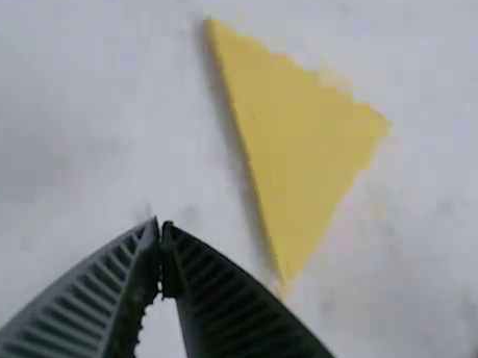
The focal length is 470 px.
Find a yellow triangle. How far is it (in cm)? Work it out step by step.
Pixel: (301, 141)
Opposite edges: (244, 158), (383, 115)
Span in the image = √((383 − 244)² + (158 − 115)²) = 145 px
True span ≈ 5.0 cm
Distance from the camera = focal length × true span ÷ span in the image = 470 × 5.0 ÷ 145 = 16.2 cm
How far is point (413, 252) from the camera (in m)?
0.17
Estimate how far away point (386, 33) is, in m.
0.16
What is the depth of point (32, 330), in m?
0.09
